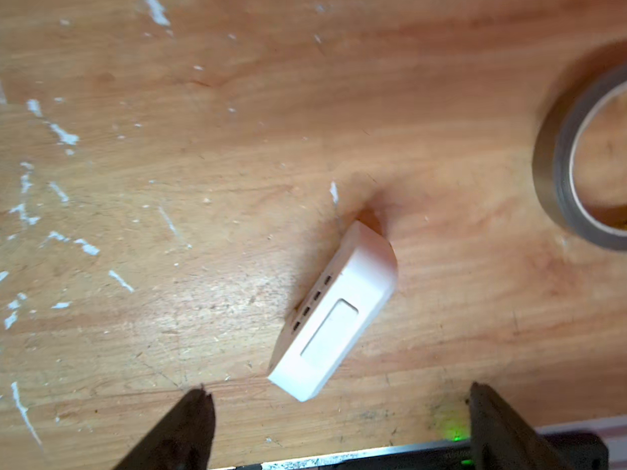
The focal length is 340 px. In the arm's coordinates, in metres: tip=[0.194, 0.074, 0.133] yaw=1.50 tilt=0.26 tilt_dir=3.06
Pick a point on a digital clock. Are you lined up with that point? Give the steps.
Digital clock: at (338, 305)
Going straight down, the gripper lands at: (340, 293)
Error right in the image ~ -0.002 m
Error up in the image ~ -0.005 m
Image right, in the arm's axes = (cos(yaw), sin(yaw)) = (cos(1.50), sin(1.50)) = (0.071, 0.997)
Image up, in the arm's axes = (-sin(yaw), cos(yaw)) = (-0.997, 0.071)
Move = error right * image right + error up * image up = -0.002 * (0.071, 0.997) + (-0.005) * (-0.997, 0.071) = (0.005, -0.002) m
New position = tip + move = (0.194, 0.074) + (0.005, -0.002) = (0.199, 0.072) m
Length of the move = sqrt(0.005**2 + (-0.002)**2) = 0.005 m
Lined up (within 0.02 m)? 0.005 < 0.02, so yes
